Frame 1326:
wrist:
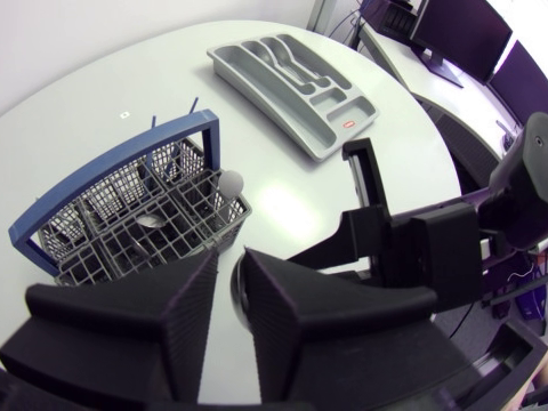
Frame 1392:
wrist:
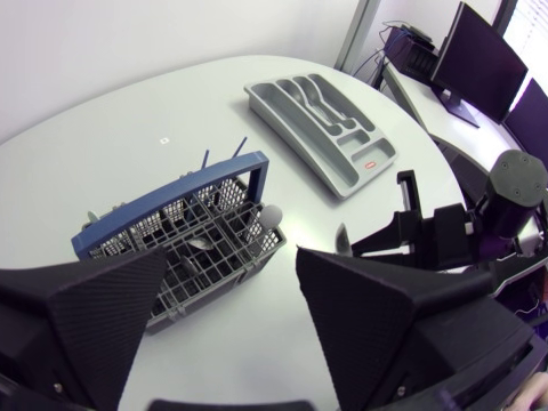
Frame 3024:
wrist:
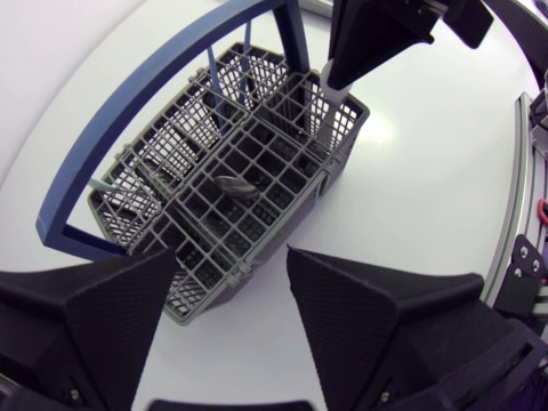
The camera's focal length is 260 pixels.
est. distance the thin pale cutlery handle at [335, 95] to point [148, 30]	0.49m
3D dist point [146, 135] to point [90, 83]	0.38m
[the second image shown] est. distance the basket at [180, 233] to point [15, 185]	0.44m
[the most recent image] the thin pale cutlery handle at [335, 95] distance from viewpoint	0.18m
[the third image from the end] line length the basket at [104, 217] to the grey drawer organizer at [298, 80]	0.55m
